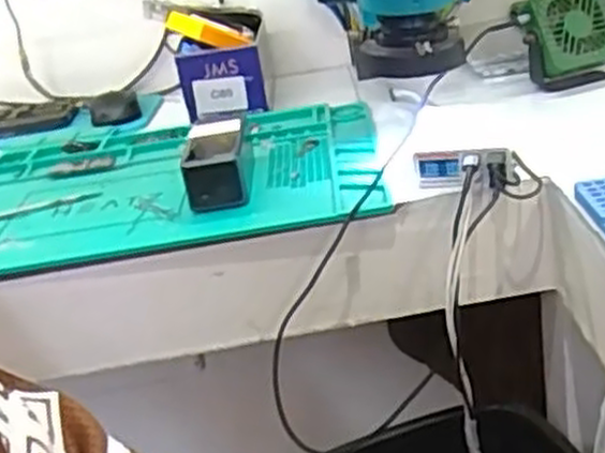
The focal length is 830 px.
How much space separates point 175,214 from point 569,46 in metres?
0.471

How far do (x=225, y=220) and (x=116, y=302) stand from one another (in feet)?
0.390

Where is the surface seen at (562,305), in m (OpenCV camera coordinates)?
(0.244, 0.075, 0.766)

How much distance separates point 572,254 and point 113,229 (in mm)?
405

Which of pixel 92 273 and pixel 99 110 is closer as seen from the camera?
pixel 92 273

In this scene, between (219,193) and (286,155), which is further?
(286,155)

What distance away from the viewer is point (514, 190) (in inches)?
27.74

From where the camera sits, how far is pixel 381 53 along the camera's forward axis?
72.0 cm

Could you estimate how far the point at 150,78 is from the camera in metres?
1.096

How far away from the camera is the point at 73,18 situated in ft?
3.470

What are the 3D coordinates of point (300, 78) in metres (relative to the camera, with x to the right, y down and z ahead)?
(-0.002, -0.200, 1.117)

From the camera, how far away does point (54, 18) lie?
1.059 m

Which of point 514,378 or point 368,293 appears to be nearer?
point 368,293

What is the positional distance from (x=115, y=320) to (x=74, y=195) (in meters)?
0.149

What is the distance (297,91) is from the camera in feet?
3.667

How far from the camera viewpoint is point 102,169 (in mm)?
895

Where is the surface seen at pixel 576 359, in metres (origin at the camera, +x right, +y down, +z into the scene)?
(0.265, 0.129, 0.792)

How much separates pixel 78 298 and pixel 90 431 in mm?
436

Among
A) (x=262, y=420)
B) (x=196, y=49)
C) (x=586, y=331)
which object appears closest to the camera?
(x=586, y=331)

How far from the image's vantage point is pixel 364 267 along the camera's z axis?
29.35 inches

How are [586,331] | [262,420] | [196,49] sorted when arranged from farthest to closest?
[196,49] > [262,420] > [586,331]

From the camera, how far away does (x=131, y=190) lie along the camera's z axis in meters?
0.836

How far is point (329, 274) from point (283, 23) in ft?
1.583
